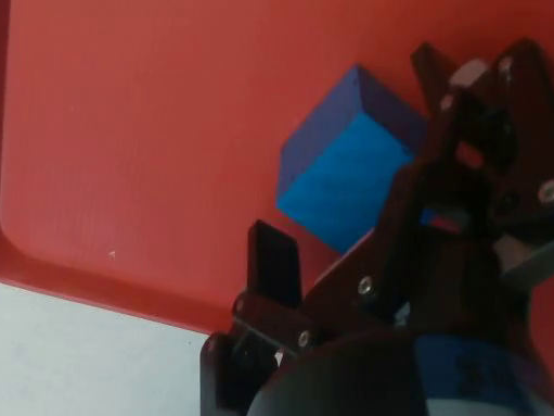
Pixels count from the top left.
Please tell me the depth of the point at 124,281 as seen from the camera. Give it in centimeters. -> ~33.0 centimetres
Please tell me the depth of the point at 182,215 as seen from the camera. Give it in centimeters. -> ~30.9 centimetres
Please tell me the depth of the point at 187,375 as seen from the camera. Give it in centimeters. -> ~36.9 centimetres
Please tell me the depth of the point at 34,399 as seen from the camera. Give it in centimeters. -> ~38.3 centimetres
